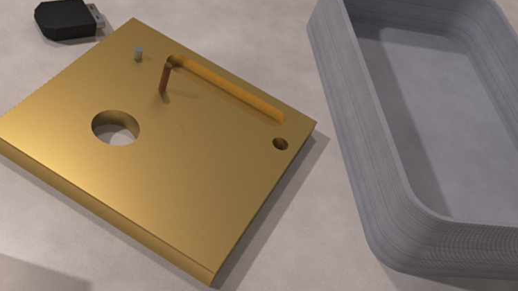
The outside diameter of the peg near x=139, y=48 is 0.5 cm.
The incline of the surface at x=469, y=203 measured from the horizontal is 0 deg.
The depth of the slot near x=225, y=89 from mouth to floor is 0.8 cm.
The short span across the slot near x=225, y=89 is 1.8 cm.
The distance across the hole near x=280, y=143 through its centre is 1.1 cm.
